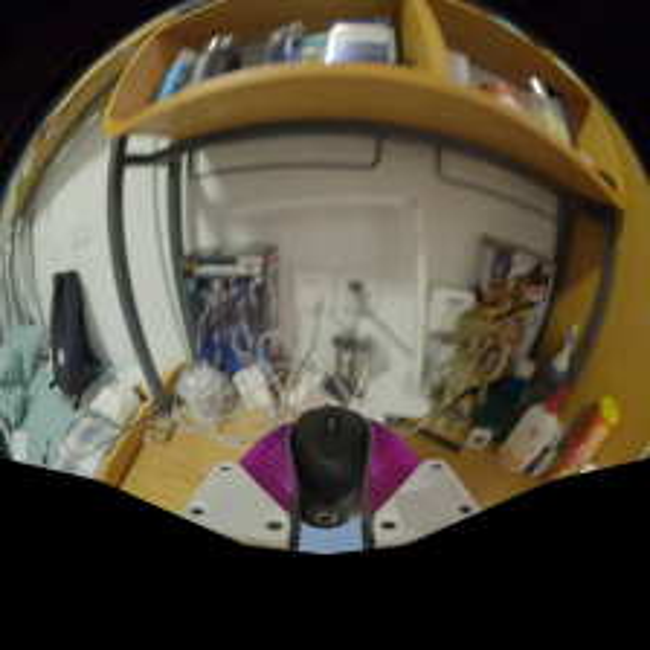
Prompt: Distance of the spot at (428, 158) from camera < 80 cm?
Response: Yes

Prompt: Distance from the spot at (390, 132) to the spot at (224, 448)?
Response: 58.6 cm

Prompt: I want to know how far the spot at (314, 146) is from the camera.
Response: 39.2 cm

